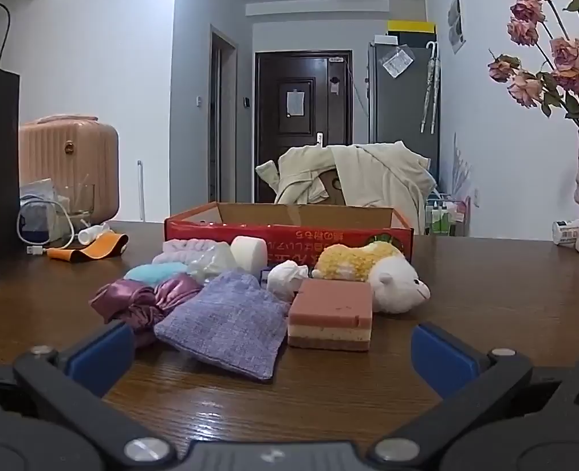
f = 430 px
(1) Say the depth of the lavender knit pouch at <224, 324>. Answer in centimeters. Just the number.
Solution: 33.0
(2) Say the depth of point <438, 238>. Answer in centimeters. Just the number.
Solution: 82.3
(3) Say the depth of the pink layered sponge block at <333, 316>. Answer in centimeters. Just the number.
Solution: 34.3
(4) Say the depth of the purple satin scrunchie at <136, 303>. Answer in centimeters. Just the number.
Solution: 32.0
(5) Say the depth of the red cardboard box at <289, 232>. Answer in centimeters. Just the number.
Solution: 53.4
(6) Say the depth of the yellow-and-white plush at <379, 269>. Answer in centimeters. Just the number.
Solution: 44.0
